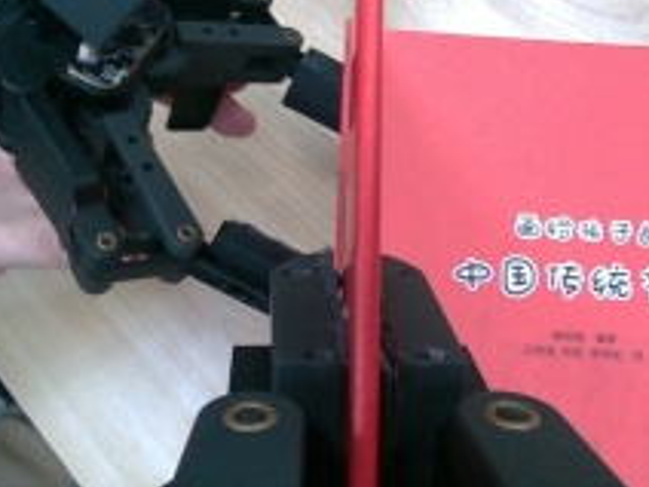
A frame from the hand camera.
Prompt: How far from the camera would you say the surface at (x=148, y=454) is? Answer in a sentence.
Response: The depth of the surface at (x=148, y=454) is 13.5 inches.

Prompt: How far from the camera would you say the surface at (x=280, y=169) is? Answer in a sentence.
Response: The depth of the surface at (x=280, y=169) is 13.1 inches.

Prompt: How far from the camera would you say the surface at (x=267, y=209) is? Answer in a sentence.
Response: The depth of the surface at (x=267, y=209) is 13.1 inches.

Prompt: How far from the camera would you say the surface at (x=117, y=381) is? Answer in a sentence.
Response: The depth of the surface at (x=117, y=381) is 13.9 inches.

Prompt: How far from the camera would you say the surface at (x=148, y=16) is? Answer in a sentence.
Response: The depth of the surface at (x=148, y=16) is 8.2 inches.

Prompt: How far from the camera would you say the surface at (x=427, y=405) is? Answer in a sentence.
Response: The depth of the surface at (x=427, y=405) is 3.1 inches.

